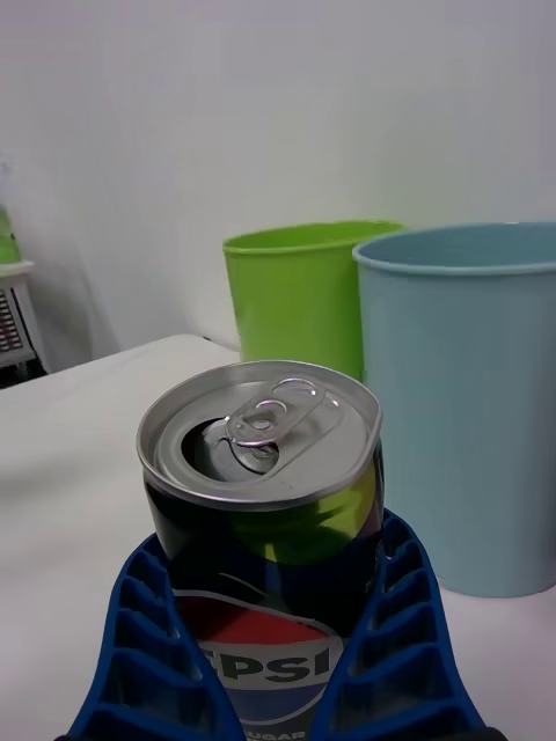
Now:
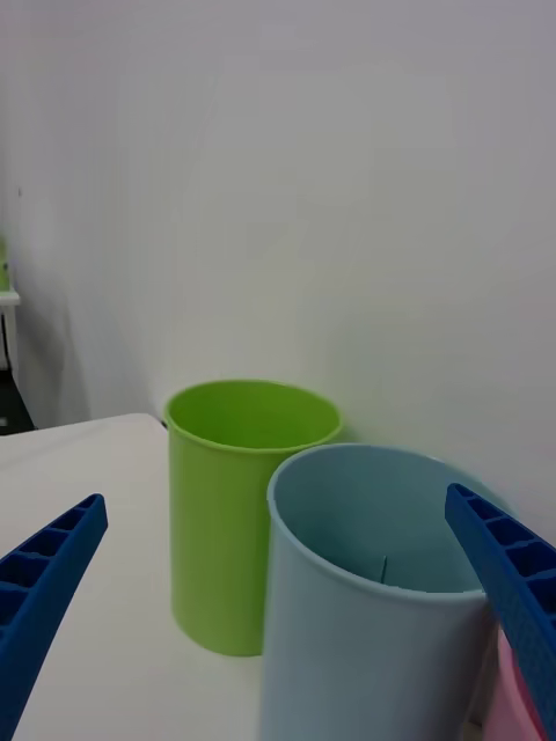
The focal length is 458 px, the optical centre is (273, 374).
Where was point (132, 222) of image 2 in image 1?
[130, 142]
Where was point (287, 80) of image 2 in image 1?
out of view
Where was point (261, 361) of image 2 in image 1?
[295, 220]
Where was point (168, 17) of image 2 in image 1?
out of view
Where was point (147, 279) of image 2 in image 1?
[158, 195]
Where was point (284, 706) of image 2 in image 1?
[406, 467]
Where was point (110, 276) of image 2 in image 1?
[119, 211]
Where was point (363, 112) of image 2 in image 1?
out of view
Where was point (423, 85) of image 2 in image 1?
out of view
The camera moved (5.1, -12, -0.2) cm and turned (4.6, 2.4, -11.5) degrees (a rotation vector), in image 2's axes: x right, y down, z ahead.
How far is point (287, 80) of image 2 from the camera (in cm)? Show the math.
In image 1: out of view, so can't triangulate
Depth ≈ 46.8 cm
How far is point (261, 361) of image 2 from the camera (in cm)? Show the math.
In image 1: (295, 220)
Lens distortion: small
Corrected for the turn = (295, 220) rotated by (-4.6, -2.4, 11.5) degrees = (302, 265)
Parallax in y = 265 − 361 = -96 px
Pixels from centre = 265 − 374 = -109 px
Depth = (focal length × move down − pixels from centre × move ahead) ÷ parallax = (458 × (-12) − (-109) × (-0.2)) ÷ (-96) = (-5496 − 21.8) ÷ (-96) = -5517.8 ÷ (-96) = 57.5 cm
